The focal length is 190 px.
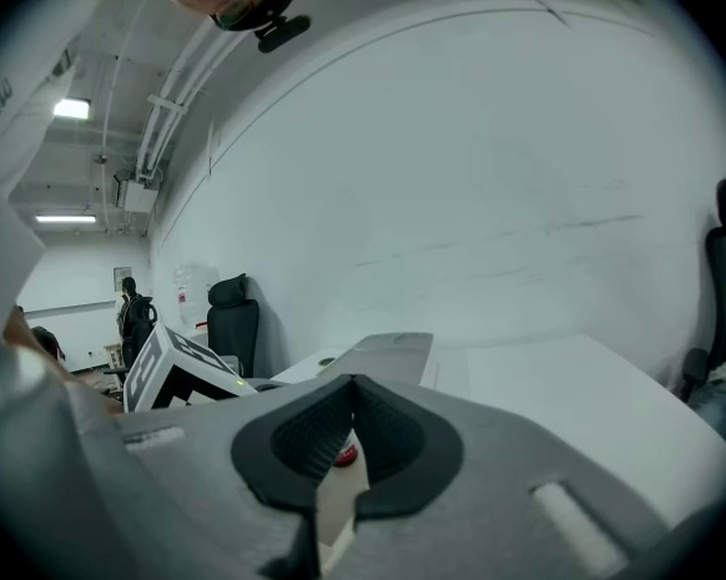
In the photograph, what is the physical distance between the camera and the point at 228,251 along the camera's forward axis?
102.8 centimetres

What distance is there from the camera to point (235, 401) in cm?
6.1

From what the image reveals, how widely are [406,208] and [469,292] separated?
32.2 centimetres

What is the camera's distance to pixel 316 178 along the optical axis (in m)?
0.691

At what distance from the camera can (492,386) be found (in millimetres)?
336

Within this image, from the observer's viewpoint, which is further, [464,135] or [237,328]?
[237,328]

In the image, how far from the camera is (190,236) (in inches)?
54.11

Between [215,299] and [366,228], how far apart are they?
97.9 cm

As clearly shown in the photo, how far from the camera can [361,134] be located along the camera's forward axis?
587mm

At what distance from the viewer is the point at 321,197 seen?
691 mm

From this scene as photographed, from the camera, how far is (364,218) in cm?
62.6

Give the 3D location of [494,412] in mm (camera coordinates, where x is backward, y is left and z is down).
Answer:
(-60, -53, 50)

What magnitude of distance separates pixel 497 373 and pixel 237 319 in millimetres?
1080

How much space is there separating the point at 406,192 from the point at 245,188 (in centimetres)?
94.6

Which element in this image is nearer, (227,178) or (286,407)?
(286,407)

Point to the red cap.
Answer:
(343, 455)

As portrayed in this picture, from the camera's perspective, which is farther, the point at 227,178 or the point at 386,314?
the point at 227,178

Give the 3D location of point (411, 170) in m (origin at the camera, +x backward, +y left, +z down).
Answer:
(-0.537, -0.160, -0.387)
